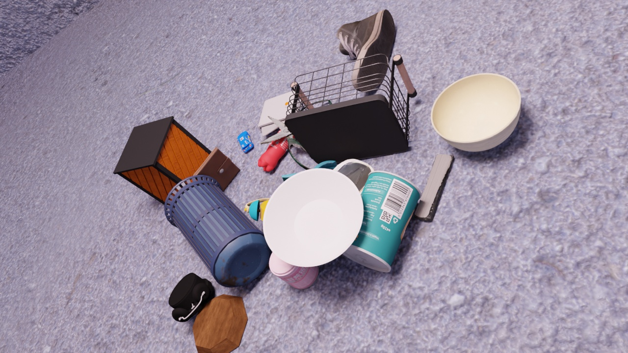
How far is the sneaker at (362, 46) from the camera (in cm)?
105.2
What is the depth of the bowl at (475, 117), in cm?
79.9
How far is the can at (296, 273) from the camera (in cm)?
83.1
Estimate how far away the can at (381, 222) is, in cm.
77.6
